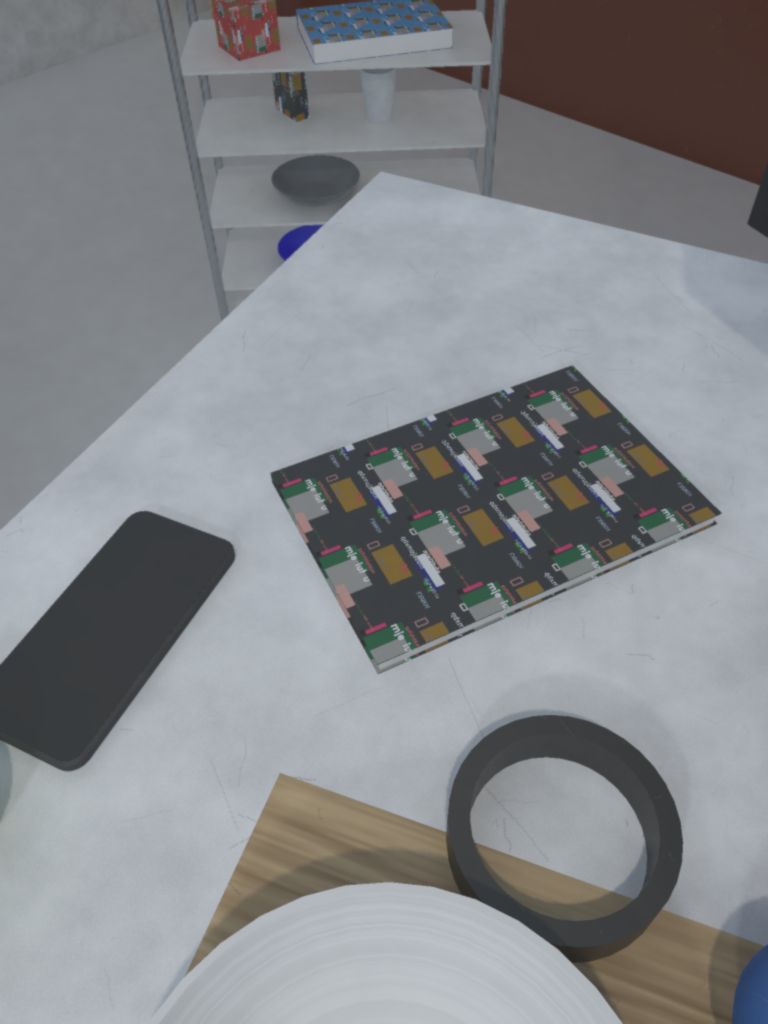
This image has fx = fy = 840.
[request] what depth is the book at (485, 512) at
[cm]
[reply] Looks like 46.9 cm.
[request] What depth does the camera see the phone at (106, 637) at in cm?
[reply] 42.3 cm, roughly.
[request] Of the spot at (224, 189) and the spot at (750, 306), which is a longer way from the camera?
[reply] Farther: the spot at (224, 189)
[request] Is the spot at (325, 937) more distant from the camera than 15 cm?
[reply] yes
